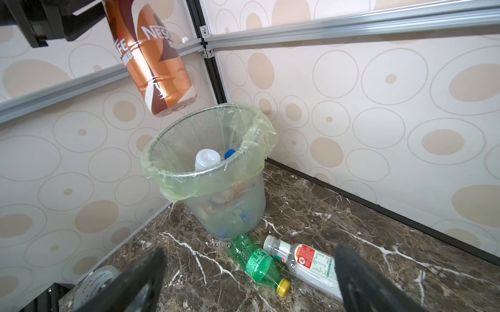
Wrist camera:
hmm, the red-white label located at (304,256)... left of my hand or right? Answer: Right
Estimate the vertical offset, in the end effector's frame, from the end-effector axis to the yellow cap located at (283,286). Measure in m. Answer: Down by 0.30 m
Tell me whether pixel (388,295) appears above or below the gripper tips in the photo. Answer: Below
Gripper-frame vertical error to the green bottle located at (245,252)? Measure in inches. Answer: Down by 11 in
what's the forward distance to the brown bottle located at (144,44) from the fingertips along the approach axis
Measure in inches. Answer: 5 in
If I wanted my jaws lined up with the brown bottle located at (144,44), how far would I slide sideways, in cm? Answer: Left by 10 cm
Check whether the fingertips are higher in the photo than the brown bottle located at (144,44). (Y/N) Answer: N
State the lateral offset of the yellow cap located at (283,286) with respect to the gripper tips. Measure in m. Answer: Right by 0.07 m
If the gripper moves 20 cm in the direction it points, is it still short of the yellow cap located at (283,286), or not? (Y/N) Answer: N
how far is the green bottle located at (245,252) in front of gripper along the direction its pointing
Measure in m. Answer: 0.21 m
